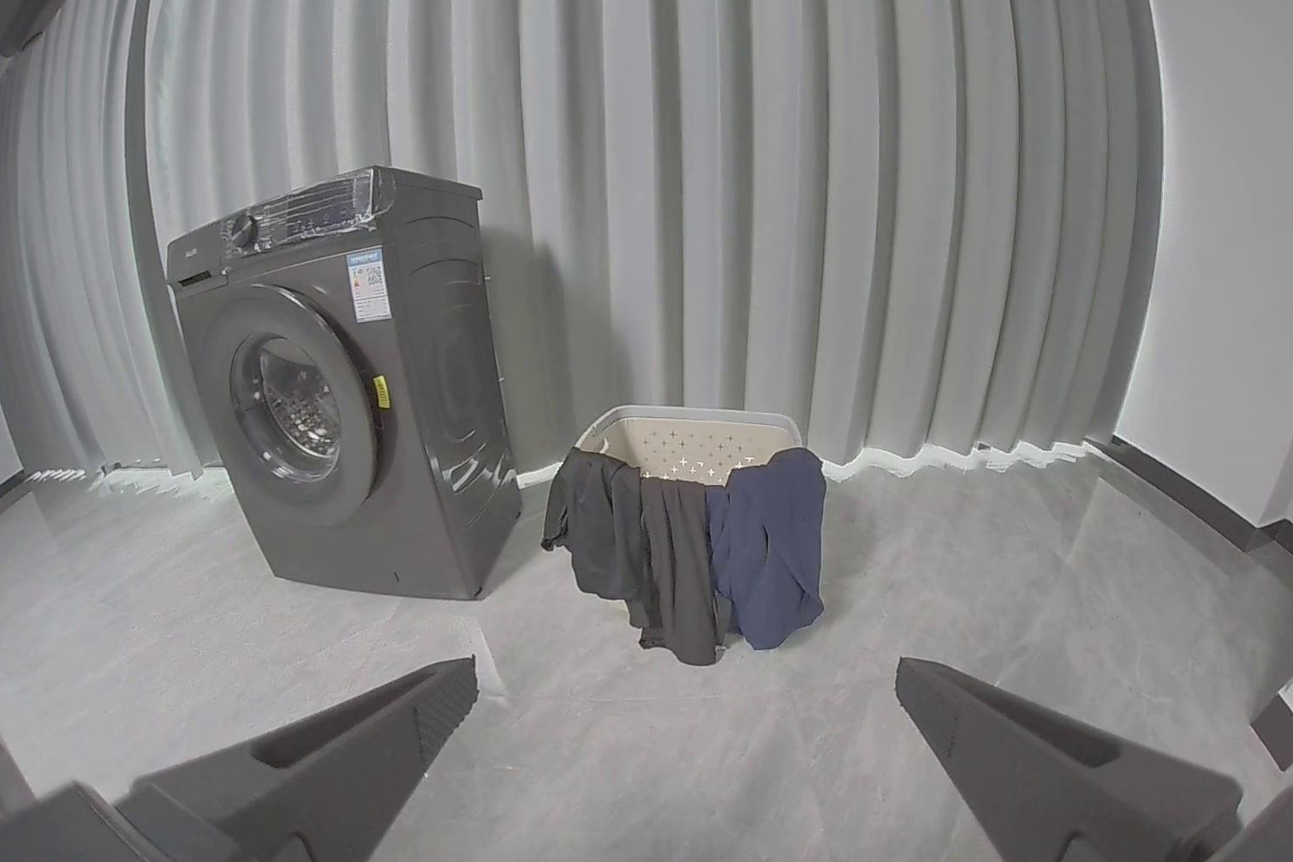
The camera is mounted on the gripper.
Query: Would the gripper, opening to 90 mm, be too small for the navy garment at <770, 546>?
A: Yes
B: No
Result: A: Yes
Query: To reach the cream laundry basket at <693, 441>, does the dark grey washing machine at <342, 384> need to go left or right, judging by the image?
A: right
B: left
Result: A: right
Query: Which direction in the image, down or up, should the dark grey washing machine at <342, 384> be moved toward the navy garment at <770, 546>?
A: up
B: down
Result: B: down
Query: The dark grey washing machine at <342, 384> is where the navy garment at <770, 546> has to end up. Which way does it move, left or right?
A: right
B: left
Result: B: left
Query: Which is it for the dark grey washing machine at <342, 384> to reach the cream laundry basket at <693, 441>: farther from the camera, or closer to it?
A: closer
B: farther
Result: B: farther
